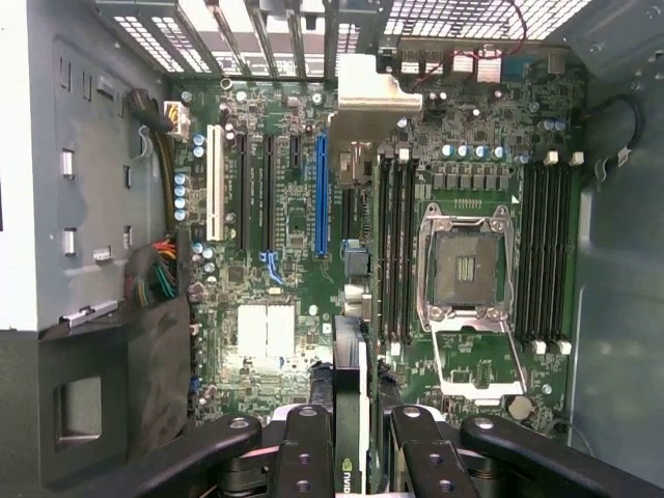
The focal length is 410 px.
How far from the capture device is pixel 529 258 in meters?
0.325

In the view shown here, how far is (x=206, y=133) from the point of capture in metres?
0.313

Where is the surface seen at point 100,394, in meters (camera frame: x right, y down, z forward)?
(-0.114, 0.069, 0.199)

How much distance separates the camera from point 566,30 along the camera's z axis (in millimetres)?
262

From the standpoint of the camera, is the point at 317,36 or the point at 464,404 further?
the point at 464,404

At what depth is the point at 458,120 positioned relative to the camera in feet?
1.043

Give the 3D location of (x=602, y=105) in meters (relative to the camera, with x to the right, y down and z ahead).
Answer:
(0.196, -0.107, 0.292)

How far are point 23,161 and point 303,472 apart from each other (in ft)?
0.586

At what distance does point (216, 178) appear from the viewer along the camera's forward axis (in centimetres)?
30.7

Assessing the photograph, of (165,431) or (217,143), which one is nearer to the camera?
(165,431)

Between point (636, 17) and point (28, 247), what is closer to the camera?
point (28, 247)

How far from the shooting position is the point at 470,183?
32.2 cm

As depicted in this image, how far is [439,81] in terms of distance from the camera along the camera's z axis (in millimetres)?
312

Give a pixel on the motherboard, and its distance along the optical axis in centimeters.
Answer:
[292, 270], 32.2 centimeters

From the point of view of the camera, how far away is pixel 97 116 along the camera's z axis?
22.3 centimetres

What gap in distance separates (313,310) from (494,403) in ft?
0.479

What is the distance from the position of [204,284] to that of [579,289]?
0.977ft

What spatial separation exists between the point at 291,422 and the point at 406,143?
26.3 centimetres
